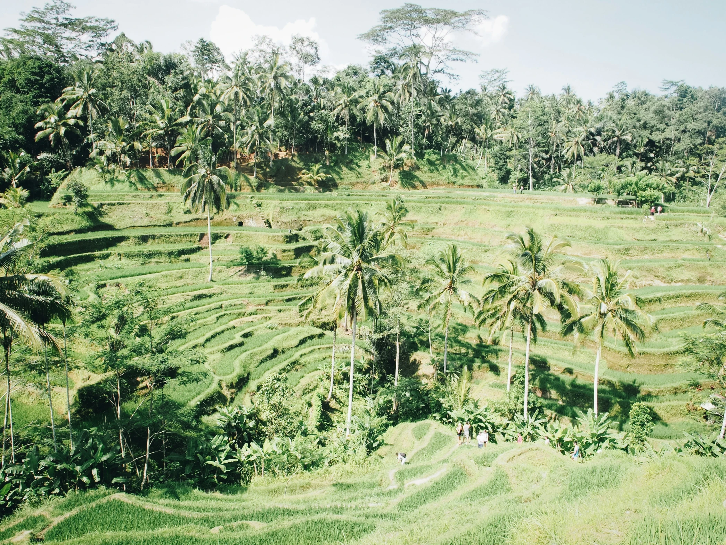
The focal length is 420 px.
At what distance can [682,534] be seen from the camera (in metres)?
7.41

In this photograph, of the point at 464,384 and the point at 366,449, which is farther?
the point at 464,384

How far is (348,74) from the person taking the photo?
67.6 m

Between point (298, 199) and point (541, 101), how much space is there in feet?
178

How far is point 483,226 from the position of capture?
1666 inches

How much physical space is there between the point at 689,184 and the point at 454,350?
5213 centimetres

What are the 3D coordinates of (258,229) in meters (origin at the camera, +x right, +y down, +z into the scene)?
(-9.95, -4.14, 40.76)

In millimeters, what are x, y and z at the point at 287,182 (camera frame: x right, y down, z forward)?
(-9599, -11592, 54283)

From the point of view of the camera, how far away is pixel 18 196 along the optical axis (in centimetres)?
3505

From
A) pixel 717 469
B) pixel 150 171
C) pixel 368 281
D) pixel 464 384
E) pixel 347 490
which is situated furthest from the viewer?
pixel 150 171

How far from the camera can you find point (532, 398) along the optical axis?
80.7ft

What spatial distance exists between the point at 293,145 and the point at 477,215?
90.8 feet

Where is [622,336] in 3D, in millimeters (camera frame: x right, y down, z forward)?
(13051, 3212, 20605)

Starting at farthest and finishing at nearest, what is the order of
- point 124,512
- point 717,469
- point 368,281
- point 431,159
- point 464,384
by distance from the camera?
1. point 431,159
2. point 464,384
3. point 368,281
4. point 124,512
5. point 717,469

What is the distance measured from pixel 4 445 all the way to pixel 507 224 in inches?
1539

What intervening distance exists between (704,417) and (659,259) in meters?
14.6

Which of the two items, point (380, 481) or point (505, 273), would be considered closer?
point (380, 481)

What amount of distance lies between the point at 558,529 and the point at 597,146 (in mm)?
71778

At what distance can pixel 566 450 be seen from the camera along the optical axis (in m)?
20.4

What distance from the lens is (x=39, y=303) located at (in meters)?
13.1

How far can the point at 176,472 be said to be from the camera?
55.4ft

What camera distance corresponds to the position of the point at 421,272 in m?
30.0

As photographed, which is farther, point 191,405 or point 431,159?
point 431,159
